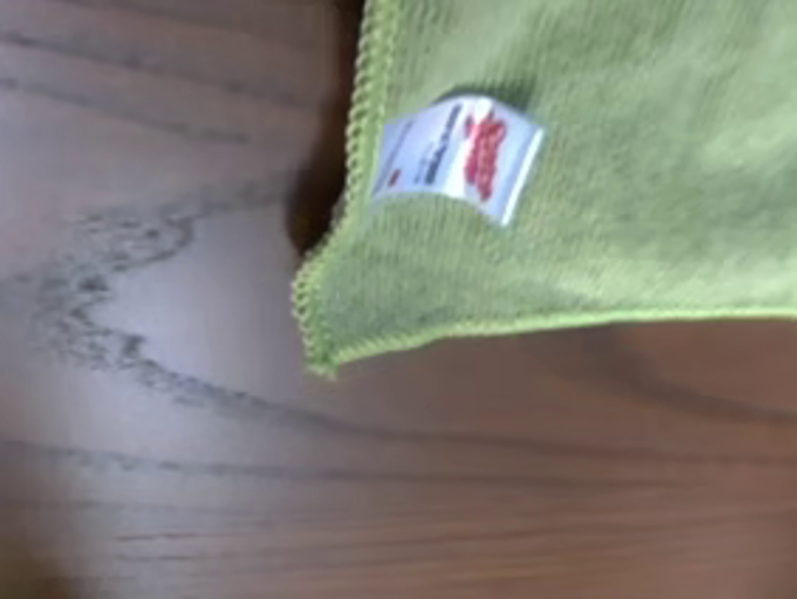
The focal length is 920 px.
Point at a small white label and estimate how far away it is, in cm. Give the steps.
Position in the image: (459, 151)
Edge pixels: (450, 197), (470, 97)
Span in the image = √((470 - 450)² + (197 - 97)²) = 102 px
True span ≈ 1.9 cm
Depth = focal length · true span / span in the image = 920 · 1.9 / 102 = 17.1 cm
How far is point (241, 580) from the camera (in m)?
0.233
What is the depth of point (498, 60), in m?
0.166
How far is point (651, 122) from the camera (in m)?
0.187
